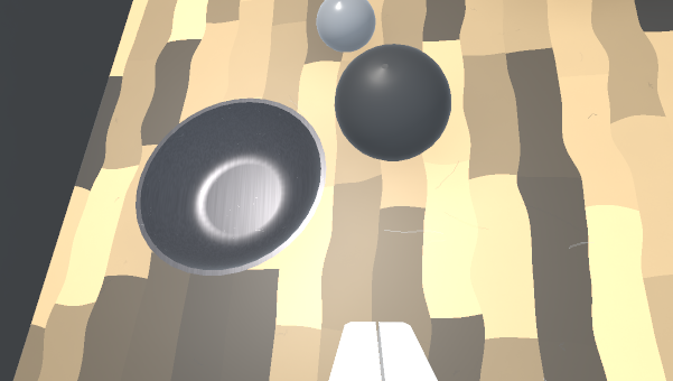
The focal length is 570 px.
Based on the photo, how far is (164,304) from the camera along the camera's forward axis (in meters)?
0.337

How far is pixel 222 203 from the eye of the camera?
356 millimetres

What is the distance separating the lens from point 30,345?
1.124 feet

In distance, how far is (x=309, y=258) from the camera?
0.332m

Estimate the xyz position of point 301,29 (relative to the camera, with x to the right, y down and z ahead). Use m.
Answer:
(-0.025, -0.117, 0.414)

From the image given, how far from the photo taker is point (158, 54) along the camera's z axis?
432mm

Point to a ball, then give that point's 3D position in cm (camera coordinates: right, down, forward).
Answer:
[346,21], at (0.6, -10.8, 36.3)

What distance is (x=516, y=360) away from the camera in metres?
0.285

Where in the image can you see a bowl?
[231, 186]

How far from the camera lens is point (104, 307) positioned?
1.129 ft

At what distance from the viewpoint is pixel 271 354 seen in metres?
0.311
